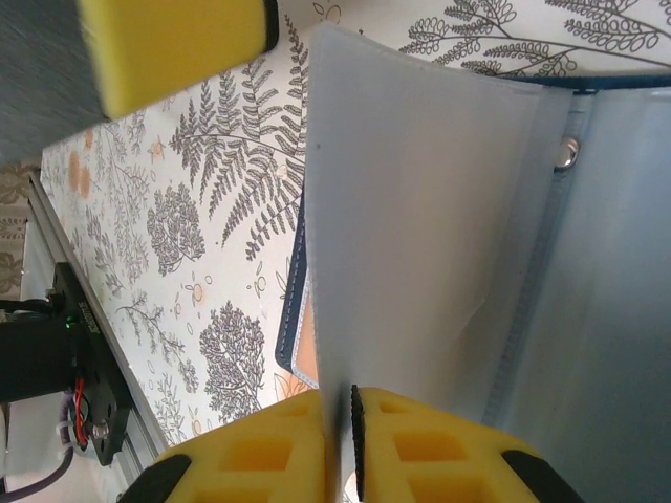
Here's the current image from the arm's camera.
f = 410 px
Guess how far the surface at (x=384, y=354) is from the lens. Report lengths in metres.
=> 0.095 m.
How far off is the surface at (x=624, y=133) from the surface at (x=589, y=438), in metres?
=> 0.066 m.
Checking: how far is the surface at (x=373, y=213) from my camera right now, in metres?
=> 0.085 m.
